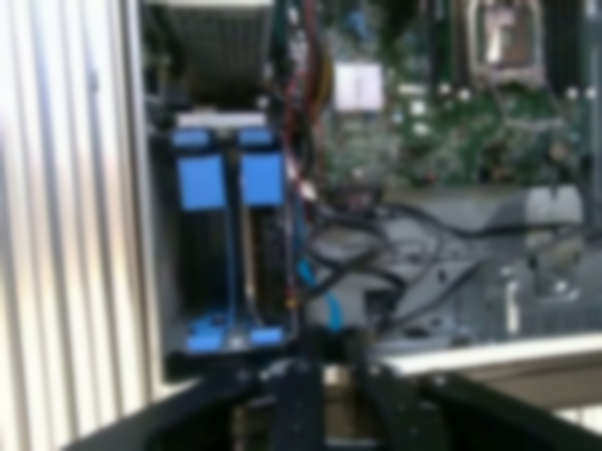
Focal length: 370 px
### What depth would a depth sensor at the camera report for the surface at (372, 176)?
About 0.35 m

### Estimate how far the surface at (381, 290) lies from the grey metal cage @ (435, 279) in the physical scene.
About 0.04 m

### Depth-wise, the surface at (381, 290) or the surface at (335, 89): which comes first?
The surface at (381, 290)

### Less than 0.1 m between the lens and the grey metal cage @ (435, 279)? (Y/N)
N

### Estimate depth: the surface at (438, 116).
About 0.35 m

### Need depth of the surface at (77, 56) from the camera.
About 0.32 m

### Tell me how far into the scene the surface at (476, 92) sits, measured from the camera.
About 0.36 m

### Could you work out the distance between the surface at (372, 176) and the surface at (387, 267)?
About 0.10 m

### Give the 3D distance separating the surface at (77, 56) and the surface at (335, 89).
About 0.23 m

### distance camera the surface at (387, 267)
About 0.28 m

